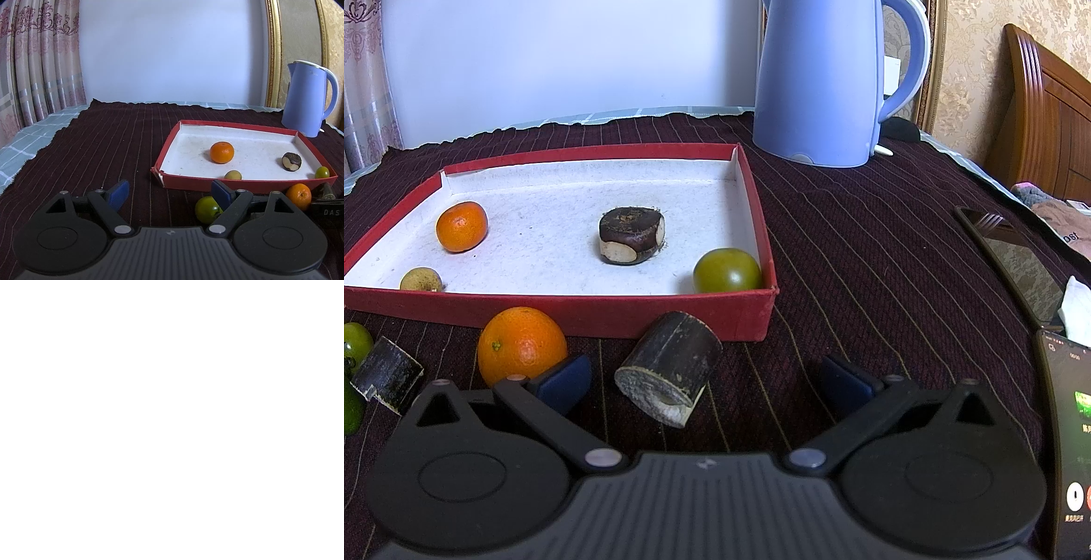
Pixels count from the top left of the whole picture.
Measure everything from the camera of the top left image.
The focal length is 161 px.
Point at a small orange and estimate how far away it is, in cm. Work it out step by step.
Pixel: (222, 152)
Endpoints: (221, 141), (221, 164)
Span in pixels = 164 − 141 = 23 px
True span ≈ 4.0 cm
Distance = focal length × true span ÷ span in pixels = 161 × 4.0 ÷ 23 = 28.0 cm
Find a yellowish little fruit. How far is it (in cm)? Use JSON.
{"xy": [232, 175], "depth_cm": 21.2}
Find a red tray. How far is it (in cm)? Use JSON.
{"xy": [193, 183], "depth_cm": 21.0}
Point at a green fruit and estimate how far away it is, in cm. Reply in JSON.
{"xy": [207, 210], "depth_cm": 16.4}
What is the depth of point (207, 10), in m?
0.647
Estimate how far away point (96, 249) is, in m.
0.045
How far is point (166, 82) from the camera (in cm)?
90.9
